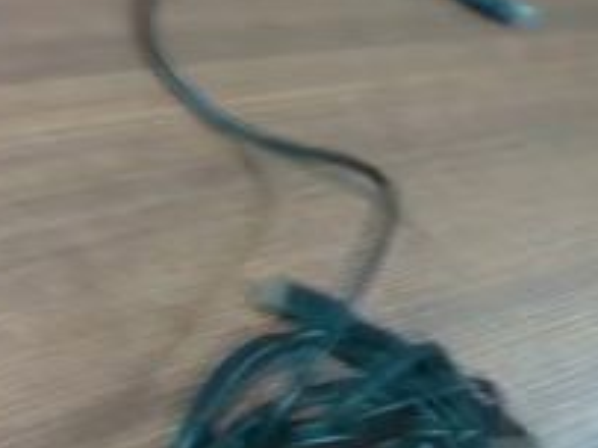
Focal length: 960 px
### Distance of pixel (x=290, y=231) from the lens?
about 28.3cm

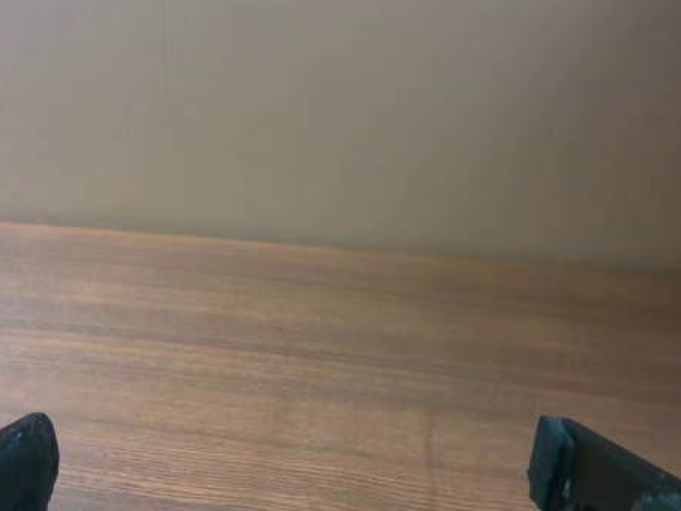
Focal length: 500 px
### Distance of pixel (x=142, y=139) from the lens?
about 59.4cm

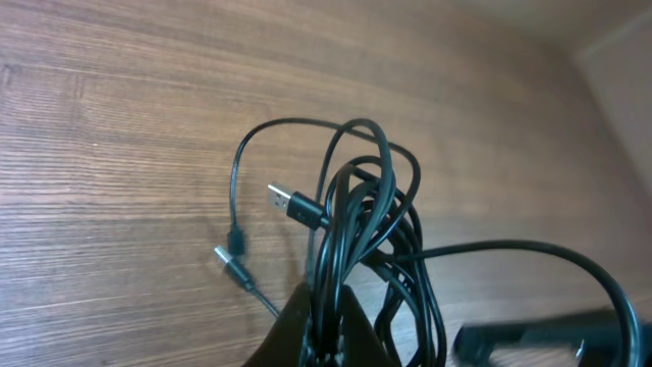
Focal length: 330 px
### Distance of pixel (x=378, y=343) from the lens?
about 6.2cm

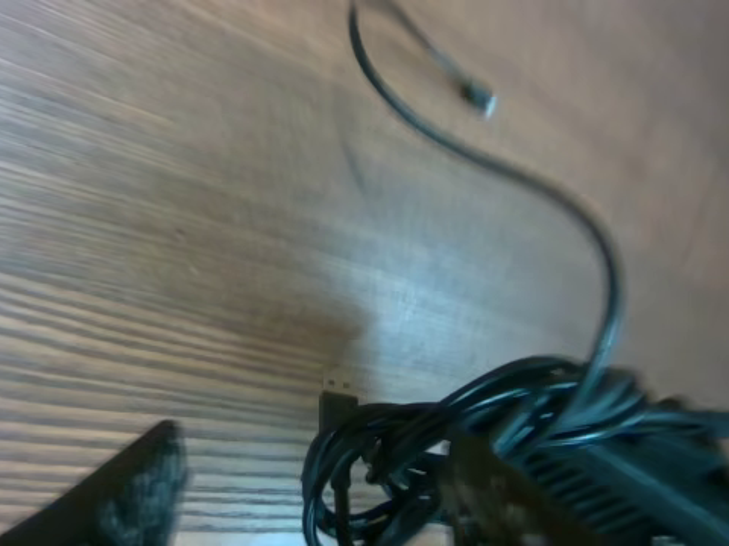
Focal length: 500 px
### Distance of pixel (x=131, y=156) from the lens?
about 18.7cm

